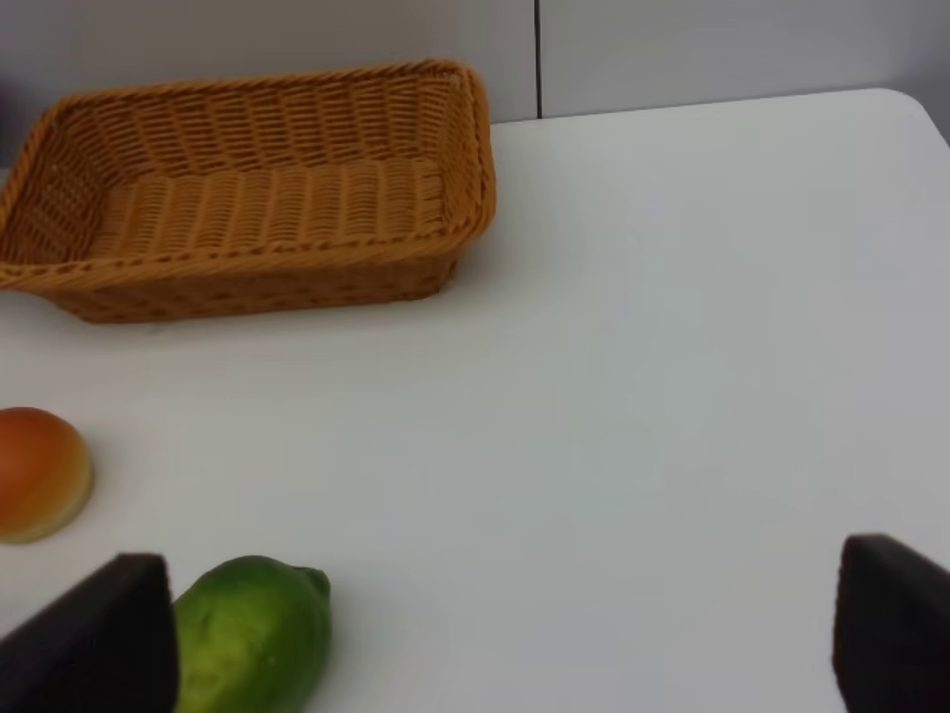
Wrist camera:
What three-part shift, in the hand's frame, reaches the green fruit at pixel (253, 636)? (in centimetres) 8.2 to the left, 15.4 down, 17.8 forward
